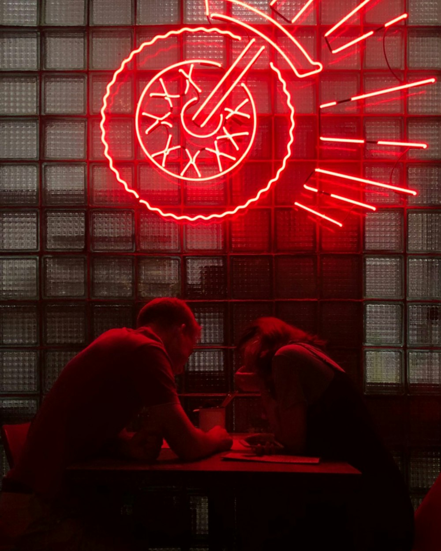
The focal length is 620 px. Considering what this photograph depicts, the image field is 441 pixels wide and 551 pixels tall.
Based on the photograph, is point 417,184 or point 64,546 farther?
point 417,184

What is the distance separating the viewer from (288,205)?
377cm

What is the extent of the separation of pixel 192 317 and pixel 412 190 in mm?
1724

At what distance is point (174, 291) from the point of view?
3770 mm

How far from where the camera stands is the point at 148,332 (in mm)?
2605

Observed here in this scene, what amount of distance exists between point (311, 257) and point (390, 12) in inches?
62.6

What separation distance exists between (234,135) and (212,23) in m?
0.74

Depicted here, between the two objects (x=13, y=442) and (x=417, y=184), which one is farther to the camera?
(x=417, y=184)

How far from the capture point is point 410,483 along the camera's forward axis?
12.2 feet

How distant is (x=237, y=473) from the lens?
225 centimetres

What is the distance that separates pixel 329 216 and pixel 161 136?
112cm

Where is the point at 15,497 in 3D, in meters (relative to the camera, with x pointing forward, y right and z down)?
(2.31, -0.76, 0.83)

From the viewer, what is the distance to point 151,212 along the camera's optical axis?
149 inches

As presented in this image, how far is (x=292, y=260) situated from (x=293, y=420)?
1379 millimetres

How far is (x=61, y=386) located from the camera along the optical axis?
2420 mm

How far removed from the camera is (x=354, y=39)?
3.82 metres

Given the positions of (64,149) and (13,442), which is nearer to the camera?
(13,442)

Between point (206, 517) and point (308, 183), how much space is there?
2.08 meters

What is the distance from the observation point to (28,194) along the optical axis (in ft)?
12.5

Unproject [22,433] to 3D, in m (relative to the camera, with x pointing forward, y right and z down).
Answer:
(3.21, -1.03, 0.82)

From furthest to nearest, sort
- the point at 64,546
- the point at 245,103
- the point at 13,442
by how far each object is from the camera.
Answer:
1. the point at 245,103
2. the point at 13,442
3. the point at 64,546

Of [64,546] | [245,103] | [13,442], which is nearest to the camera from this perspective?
[64,546]

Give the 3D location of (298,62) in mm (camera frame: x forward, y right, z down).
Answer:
(3779, 474, -1298)
